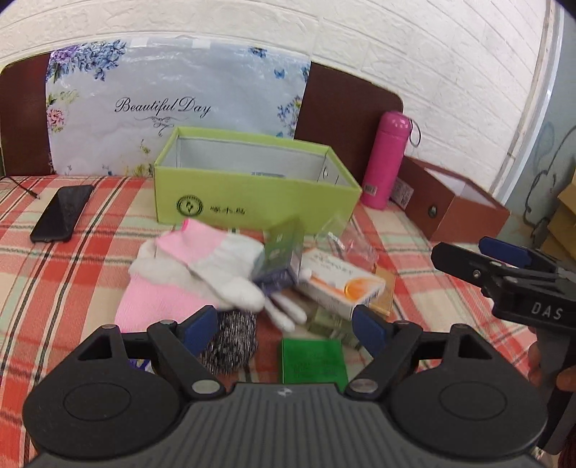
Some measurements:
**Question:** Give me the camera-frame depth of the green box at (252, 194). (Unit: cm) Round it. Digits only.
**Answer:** 33

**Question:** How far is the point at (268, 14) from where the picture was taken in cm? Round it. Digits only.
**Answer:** 33

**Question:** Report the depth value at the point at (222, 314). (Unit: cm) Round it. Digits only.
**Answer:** 22

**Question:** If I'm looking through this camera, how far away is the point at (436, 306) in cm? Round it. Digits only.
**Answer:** 34

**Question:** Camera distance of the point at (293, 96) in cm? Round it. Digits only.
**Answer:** 41

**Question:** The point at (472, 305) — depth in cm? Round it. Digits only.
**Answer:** 36

